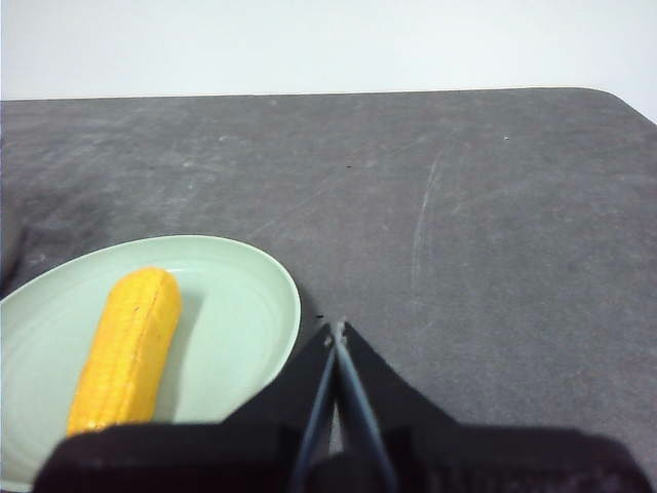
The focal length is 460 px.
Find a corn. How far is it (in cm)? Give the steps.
Location: (128, 344)
Opposite edges: (92, 346), (163, 365)
Apparent size = √((163 − 92)² + (365 − 346)²) = 73 px
Real size ≈ 3.8 cm
Distance = focal length × real size / apparent size = 460 × 3.8 / 73 = 23.9 cm
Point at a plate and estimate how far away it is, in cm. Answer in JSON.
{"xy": [258, 309], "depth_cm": 31.1}
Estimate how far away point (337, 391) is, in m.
0.116
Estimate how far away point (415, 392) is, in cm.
9.1
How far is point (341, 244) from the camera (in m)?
0.384
